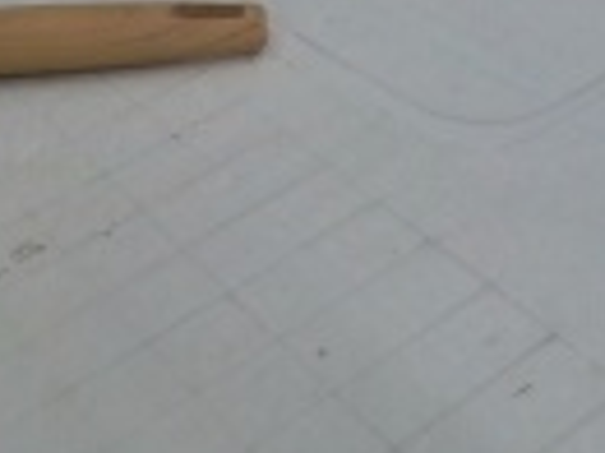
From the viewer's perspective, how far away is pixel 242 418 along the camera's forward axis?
0.710 feet

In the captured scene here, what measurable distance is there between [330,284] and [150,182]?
0.062m

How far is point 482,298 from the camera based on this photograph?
238 millimetres

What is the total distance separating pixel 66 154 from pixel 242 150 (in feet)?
0.165

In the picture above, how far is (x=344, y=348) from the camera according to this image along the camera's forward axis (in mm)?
229

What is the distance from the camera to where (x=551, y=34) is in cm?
31.1

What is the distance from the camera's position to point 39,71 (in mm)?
306

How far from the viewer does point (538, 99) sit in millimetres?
290

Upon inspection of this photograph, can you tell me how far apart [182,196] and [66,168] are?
0.037 meters

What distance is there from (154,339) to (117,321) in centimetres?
1.2

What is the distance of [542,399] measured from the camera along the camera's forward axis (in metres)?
0.217

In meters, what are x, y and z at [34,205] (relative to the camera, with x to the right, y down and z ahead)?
(-0.073, -0.006, 0.270)

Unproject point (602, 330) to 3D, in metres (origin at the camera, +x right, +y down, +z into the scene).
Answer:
(0.066, 0.024, 0.230)

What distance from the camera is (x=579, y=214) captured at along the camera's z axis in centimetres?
25.7

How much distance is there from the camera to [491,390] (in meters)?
0.220

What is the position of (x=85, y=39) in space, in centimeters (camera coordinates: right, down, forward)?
(-6.5, -5.5, 30.0)

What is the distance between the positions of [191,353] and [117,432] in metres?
0.026
